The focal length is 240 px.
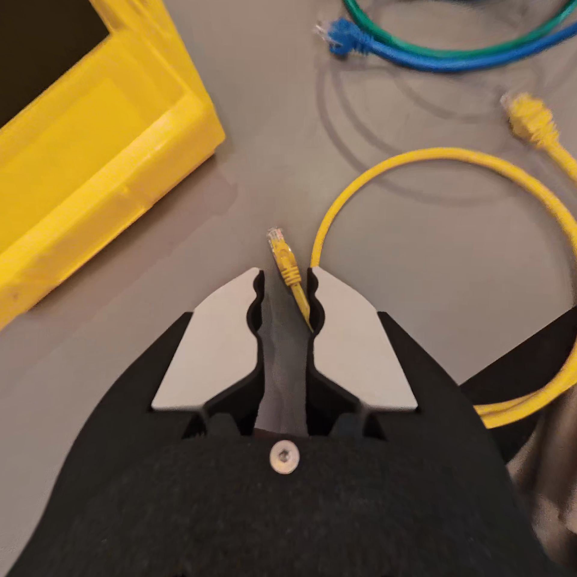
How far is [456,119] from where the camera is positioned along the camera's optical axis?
6.37 inches

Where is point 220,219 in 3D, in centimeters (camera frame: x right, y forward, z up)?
(-4.8, 17.3, 4.9)

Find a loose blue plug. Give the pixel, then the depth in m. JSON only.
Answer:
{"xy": [340, 37], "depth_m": 0.159}

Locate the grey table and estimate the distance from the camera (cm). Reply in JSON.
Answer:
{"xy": [405, 297], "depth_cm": 15.5}

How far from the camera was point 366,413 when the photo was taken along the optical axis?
2.42 inches

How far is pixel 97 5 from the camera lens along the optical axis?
6.43 inches

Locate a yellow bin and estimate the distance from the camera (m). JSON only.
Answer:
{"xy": [93, 156], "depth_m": 0.185}

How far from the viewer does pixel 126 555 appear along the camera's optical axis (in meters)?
0.038

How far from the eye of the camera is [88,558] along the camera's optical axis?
0.037 metres

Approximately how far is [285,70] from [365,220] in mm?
127

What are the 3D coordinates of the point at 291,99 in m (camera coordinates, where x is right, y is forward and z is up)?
(0.003, 0.175, 0.136)

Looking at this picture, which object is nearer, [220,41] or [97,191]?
[97,191]

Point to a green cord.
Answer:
(438, 54)

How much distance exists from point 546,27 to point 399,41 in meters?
0.088

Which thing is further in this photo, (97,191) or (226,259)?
(226,259)

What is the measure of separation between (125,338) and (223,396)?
0.146 m

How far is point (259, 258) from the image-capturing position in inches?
6.60

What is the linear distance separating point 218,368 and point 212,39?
24.6 centimetres

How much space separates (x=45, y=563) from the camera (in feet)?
0.128

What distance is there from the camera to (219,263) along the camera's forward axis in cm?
17.0

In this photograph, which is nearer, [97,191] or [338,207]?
[97,191]

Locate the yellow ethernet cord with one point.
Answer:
(282, 253)
